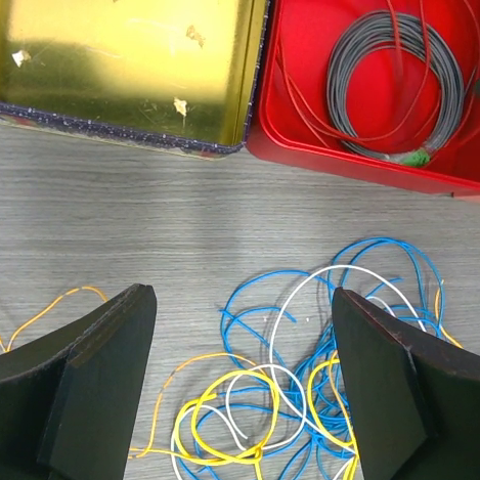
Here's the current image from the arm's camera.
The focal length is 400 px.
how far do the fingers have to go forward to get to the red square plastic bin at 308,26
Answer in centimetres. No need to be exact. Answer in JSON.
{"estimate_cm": 23}
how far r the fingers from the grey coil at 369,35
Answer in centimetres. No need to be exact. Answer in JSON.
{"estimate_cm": 25}
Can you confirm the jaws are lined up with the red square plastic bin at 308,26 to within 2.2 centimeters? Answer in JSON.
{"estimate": false}
